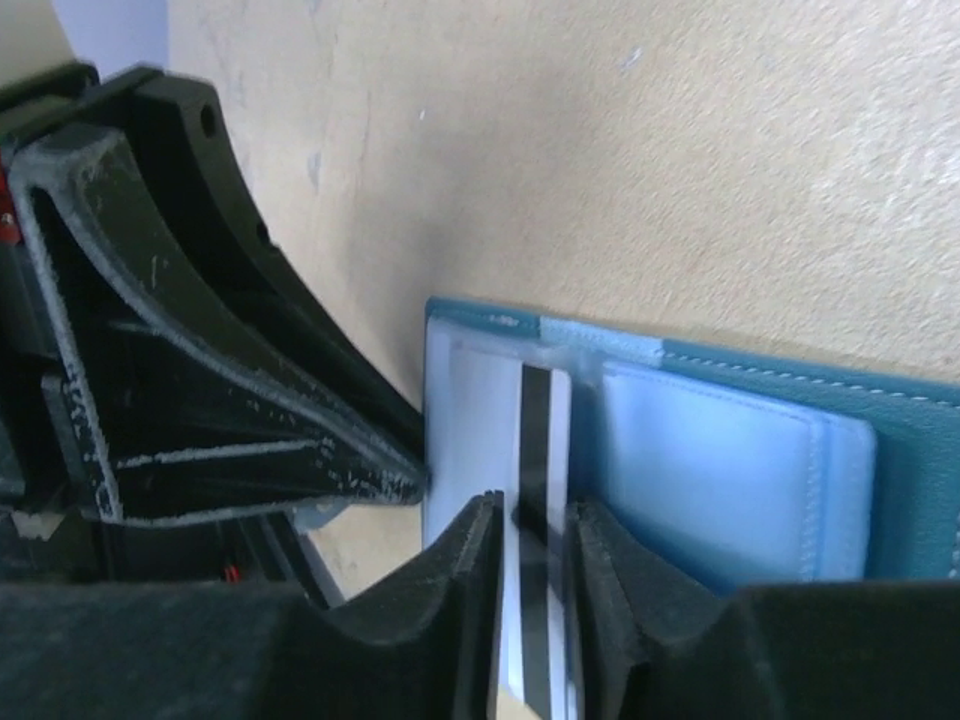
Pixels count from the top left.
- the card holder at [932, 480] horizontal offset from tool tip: right: 5.9 cm
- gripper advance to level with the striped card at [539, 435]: 1.6 cm
